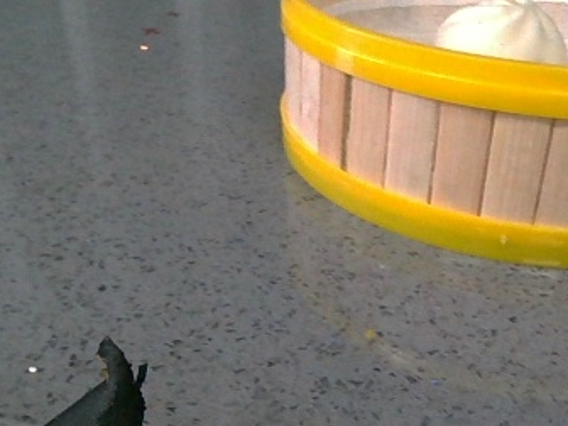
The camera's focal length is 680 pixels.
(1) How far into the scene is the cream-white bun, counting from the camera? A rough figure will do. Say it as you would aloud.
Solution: twenty-seven centimetres
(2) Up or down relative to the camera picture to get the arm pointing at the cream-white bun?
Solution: up
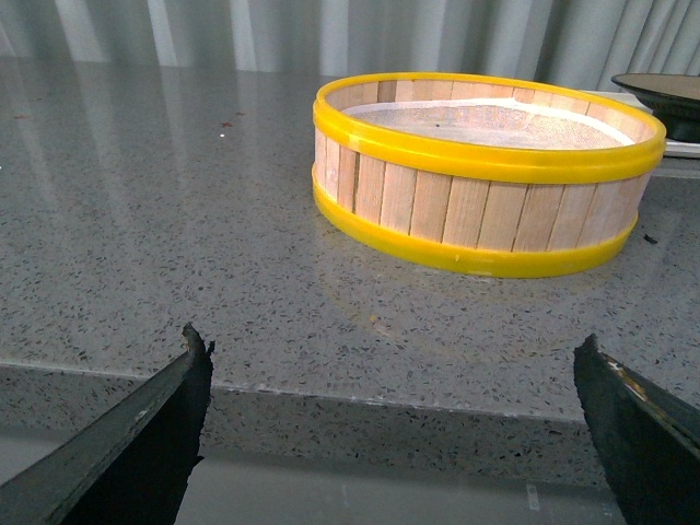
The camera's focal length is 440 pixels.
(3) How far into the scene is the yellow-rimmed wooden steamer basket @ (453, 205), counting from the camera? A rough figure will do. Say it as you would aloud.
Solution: twenty-two centimetres
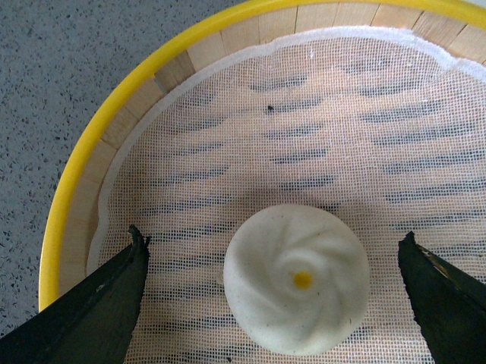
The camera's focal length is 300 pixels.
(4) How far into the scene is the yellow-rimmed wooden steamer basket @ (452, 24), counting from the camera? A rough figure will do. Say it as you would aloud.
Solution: twelve centimetres
